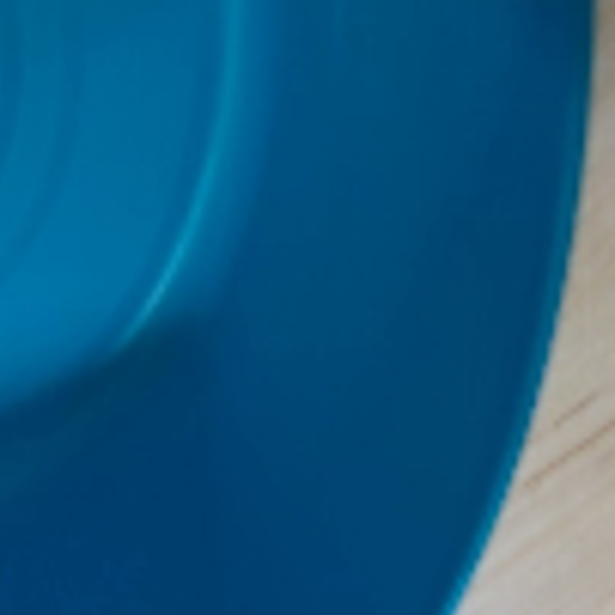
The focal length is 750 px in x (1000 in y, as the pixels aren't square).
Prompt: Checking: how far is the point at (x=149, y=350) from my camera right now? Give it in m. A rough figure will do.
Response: approximately 0.10 meters

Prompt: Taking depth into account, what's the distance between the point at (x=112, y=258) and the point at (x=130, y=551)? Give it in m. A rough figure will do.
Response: approximately 0.03 meters

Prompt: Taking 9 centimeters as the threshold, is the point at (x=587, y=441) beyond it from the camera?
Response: yes

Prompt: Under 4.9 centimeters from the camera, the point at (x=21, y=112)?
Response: no

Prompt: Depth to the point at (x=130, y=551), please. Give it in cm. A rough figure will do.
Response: approximately 9 centimeters

